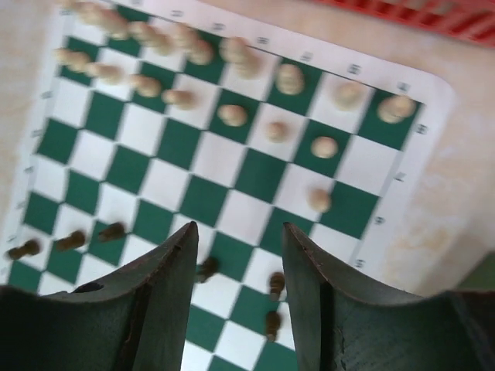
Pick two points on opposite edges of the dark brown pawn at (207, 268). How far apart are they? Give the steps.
Real size ≈ 2.4 cm
Edge pixels: (197, 280), (217, 259)
Apparent size = √((217 - 197)² + (280 - 259)²) = 29 px
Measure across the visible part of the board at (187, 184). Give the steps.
Real size ≈ 33.2 cm
Edge pixels: (26, 134), (387, 247)
Apparent size = √((387 - 26)² + (247 - 134)²) = 378 px
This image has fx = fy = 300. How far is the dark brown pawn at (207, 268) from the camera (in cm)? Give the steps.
Depth = focal length × real size / apparent size = 300 × 2.4 / 29 = 24.8 cm
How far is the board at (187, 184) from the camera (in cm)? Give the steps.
Depth = focal length × real size / apparent size = 300 × 33.2 / 378 = 26.3 cm
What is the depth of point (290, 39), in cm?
22.8
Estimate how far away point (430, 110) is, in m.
0.22
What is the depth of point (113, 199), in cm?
27.1
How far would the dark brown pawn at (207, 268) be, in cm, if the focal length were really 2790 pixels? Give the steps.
Depth = focal length × real size / apparent size = 2790 × 2.4 / 29 = 230.9 cm
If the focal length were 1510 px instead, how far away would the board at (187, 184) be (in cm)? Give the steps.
Depth = focal length × real size / apparent size = 1510 × 33.2 / 378 = 132.6 cm
